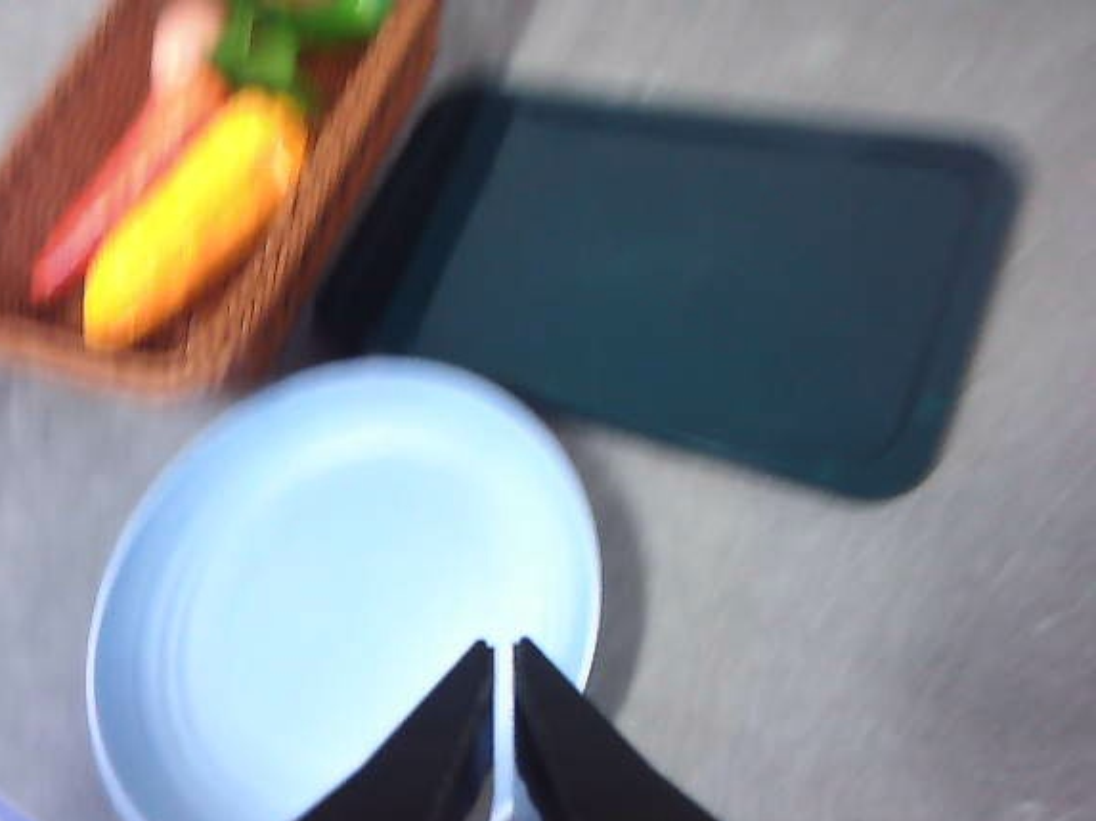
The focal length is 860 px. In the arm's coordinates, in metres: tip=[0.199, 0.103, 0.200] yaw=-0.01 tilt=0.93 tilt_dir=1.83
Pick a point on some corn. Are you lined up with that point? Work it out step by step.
Corn: at (197, 215)
Where the gripper would land if it went straight down: (684, 817)
Offset right in the picture ≈ -0.180 m
Offset up in the picture ≈ 0.242 m
Picture right, in the arm's axes = (cos(yaw), sin(yaw)) = (cos(-0.01), sin(-0.01)) = (1.000, -0.010)
Picture up, in the arm's axes = (-sin(yaw), cos(yaw)) = (0.010, 1.000)
Move = offset right × picture right + offset up × picture up = -0.180 × (1.000, -0.010) + 0.242 × (0.010, 1.000) = (-0.178, 0.244) m
Target = tip + move = (0.199, 0.103) + (-0.178, 0.244) = (0.021, 0.347) m
Distance to move = √((-0.178)² + 0.244²) = 0.302 m
Lined up (within 0.02 m)? 0.302 ≥ 0.02, so no
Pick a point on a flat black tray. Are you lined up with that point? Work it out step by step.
Flat black tray: at (714, 288)
Where the gripper would land if it went straight down: (684, 817)
Offset right in the picture ≈ 0.031 m
Offset up in the picture ≈ 0.193 m
Picture right, in the arm's axes = (cos(yaw), sin(yaw)) = (cos(-0.01), sin(-0.01)) = (1.000, -0.010)
Picture up, in the arm's axes = (-sin(yaw), cos(yaw)) = (0.010, 1.000)
Move = offset right × picture right + offset up × picture up = 0.031 × (1.000, -0.010) + 0.193 × (0.010, 1.000) = (0.033, 0.193) m
Target = tip + move = (0.199, 0.103) + (0.033, 0.193) = (0.232, 0.296) m
Distance to move = √(0.033² + 0.193²) = 0.196 m
Lined up (within 0.02 m)? 0.196 ≥ 0.02, so no
